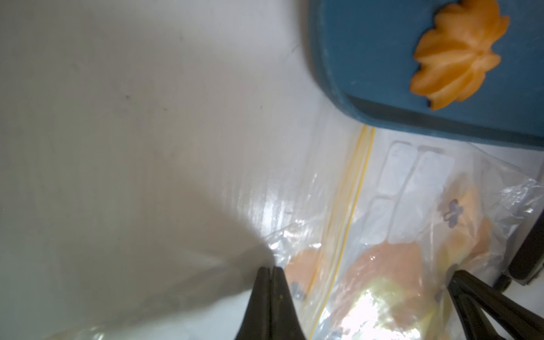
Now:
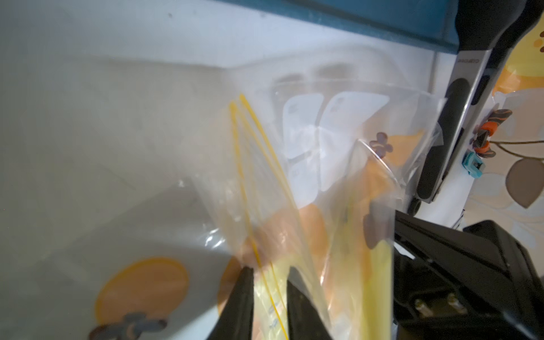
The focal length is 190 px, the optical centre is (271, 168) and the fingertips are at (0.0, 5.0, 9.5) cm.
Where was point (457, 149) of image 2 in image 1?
out of view
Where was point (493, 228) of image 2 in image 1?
out of view
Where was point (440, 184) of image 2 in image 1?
[539, 270]
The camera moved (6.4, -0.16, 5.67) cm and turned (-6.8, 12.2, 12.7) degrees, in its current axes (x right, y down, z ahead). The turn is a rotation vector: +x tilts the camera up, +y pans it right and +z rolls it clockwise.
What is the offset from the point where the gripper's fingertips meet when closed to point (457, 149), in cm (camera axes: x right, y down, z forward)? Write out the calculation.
Match in image 1: out of view, so can't triangulate
Depth by eye ≈ 19.0 cm
Right of the camera = (x - centre x) · depth / focal length = (457 - 271) · 19.0 / 190 = 18.6 cm
Down from the camera = (y - centre y) · depth / focal length = (149 - 168) · 19.0 / 190 = -1.9 cm
Offset = (right, down, depth) - fingertips = (18.6, -1.9, 19.0) - (0.0, 5.0, 9.5) = (18.6, -6.9, 9.5) cm
Would closing now pinch that exact spot? no
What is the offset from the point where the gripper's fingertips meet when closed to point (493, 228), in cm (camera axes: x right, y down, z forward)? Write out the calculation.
Match in image 1: out of view, so can't triangulate
Depth by eye ≈ 13.3 cm
Right of the camera ≈ 15.7 cm
Down from the camera ≈ 3.9 cm
Offset = (right, down, depth) - fingertips = (15.7, 3.9, 13.3) - (0.0, 5.0, 9.5) = (15.7, -1.1, 3.8) cm
Would closing now pinch that exact spot? no
